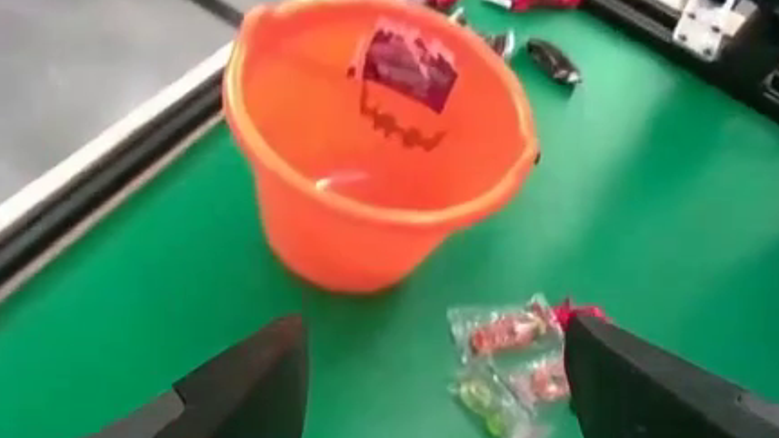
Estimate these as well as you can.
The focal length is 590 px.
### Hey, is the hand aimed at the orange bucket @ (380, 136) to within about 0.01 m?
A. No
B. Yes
A

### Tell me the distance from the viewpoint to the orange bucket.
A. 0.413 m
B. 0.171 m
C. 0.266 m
A

